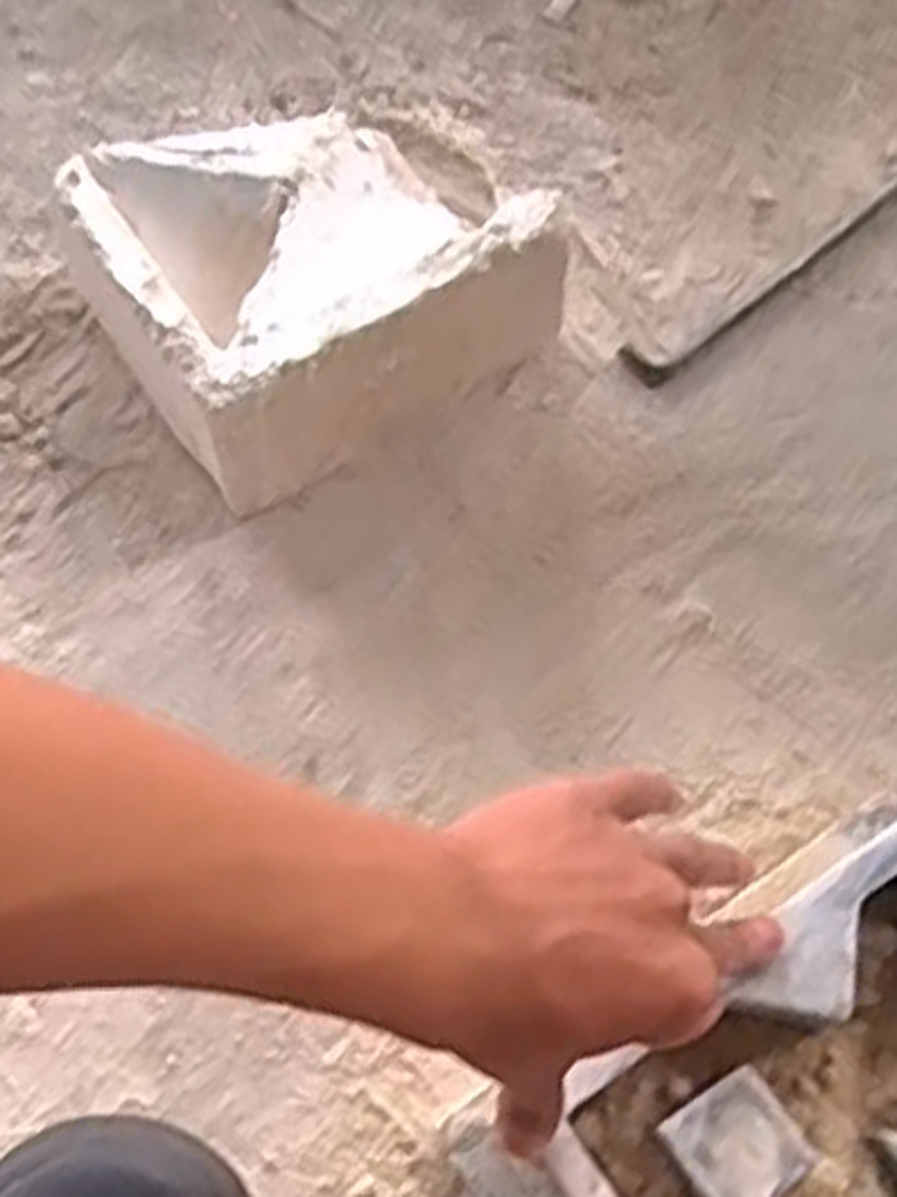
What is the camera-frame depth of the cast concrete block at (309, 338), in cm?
70.4
